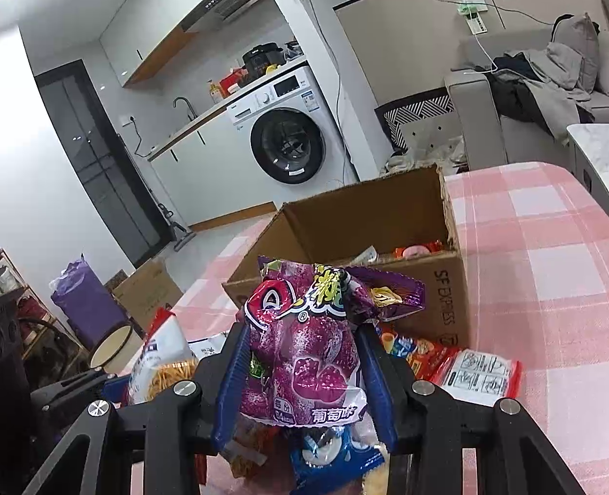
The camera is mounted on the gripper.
From where this photo was taken, how far away is point column 543, row 197 (metres)?
Answer: 0.33 metres
What's the camera's distance to point column 381, row 350 (metres)?
Answer: 0.10 metres
Depth of point column 238, row 178 from the viewer (metres)?
Answer: 2.24 metres
Let me know the depth of point column 376, row 54. (Unit: metres)
Answer: 1.71 metres
Point column 220, row 12 — depth (metres)?
Answer: 1.71 metres
